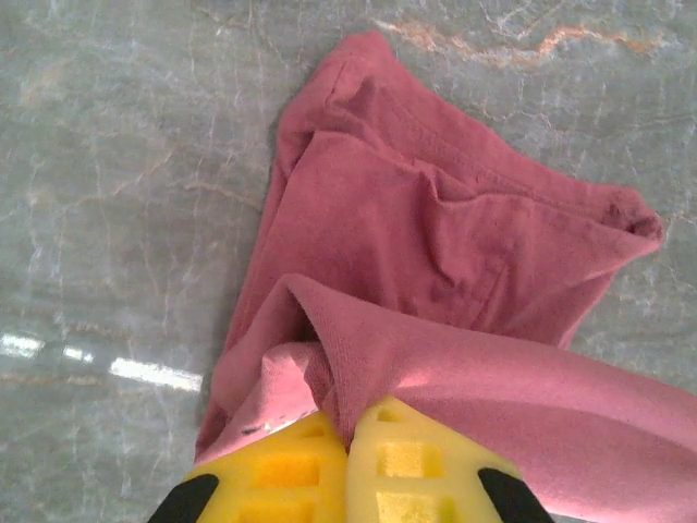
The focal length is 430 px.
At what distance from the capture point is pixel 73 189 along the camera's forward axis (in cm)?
17.9

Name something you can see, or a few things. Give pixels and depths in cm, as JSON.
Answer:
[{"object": "t-shirt", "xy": [436, 218], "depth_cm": 21.6}, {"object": "grey marbled bench", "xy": [98, 196], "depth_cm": 18.2}]

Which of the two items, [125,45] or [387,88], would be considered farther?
[387,88]

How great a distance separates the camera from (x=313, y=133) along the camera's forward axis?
18.9 cm

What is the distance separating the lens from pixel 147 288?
19.8 cm

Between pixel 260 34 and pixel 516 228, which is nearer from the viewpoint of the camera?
pixel 260 34

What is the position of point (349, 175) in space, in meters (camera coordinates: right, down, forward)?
(0.003, -0.039, 0.195)

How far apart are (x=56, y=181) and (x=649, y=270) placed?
0.355 m

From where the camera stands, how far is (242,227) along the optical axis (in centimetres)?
20.4

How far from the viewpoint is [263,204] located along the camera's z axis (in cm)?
20.4

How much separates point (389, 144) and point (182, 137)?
95 mm

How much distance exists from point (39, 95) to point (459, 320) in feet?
0.737

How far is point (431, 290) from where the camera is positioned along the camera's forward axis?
0.236 m

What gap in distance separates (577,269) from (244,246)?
0.189 meters

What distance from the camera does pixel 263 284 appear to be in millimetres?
205

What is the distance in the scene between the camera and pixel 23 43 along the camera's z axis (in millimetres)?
162

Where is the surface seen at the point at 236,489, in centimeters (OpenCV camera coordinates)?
(-1.5, 3.2, 6.1)

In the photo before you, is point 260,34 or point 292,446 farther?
point 260,34
